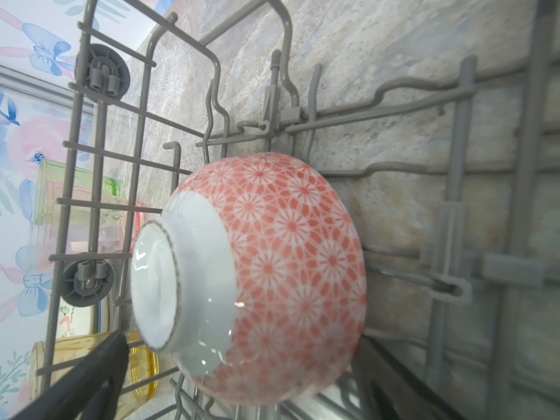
range to the pink patterned bowl located at (x=285, y=261) = 7 centimetres
point (x=455, y=400) camera depth = 9 centimetres
point (x=344, y=40) camera distance = 12 centimetres
point (x=382, y=265) camera range = 11 centimetres
